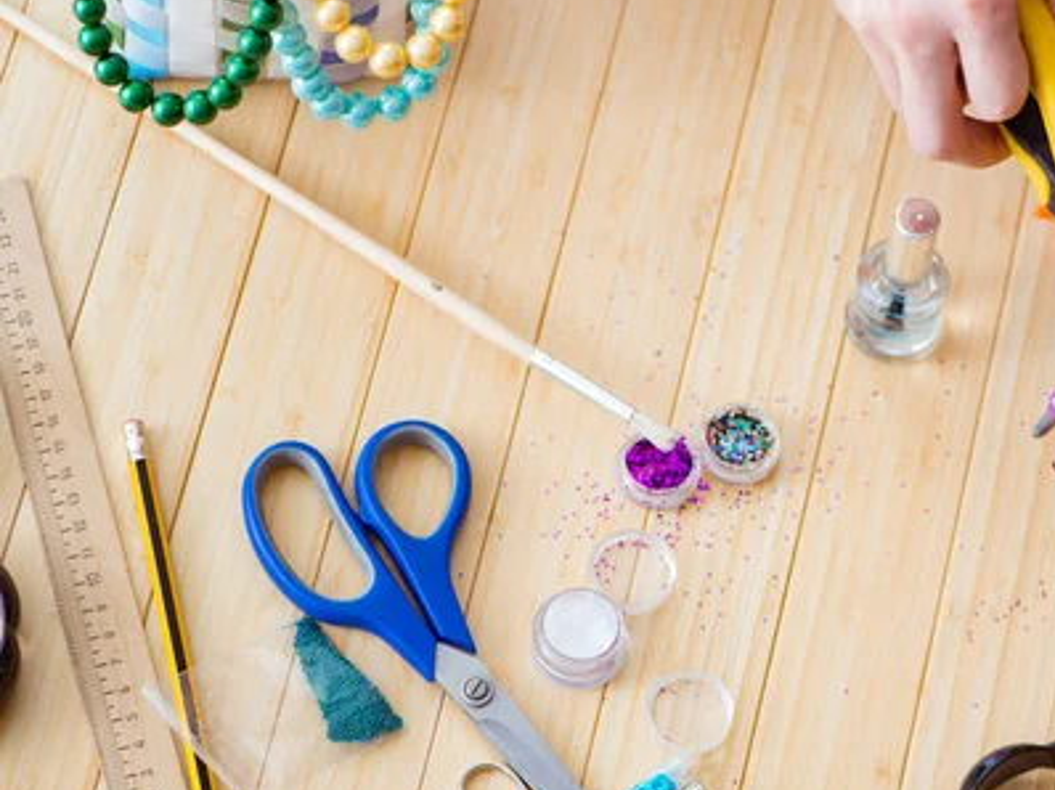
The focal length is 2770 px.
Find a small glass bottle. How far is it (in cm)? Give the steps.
Location: (902, 287)
Edges: (886, 356), (921, 200)
Size in pixels = √((921 − 886)² + (356 − 200)²) = 160 px
Actual size ≈ 6.2 cm
Depth = focal length × actual size / size in pixels = 2770 × 6.2 / 160 = 107.3 cm
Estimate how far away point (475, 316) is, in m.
1.065
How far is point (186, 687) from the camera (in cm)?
102.3
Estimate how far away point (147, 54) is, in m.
1.090
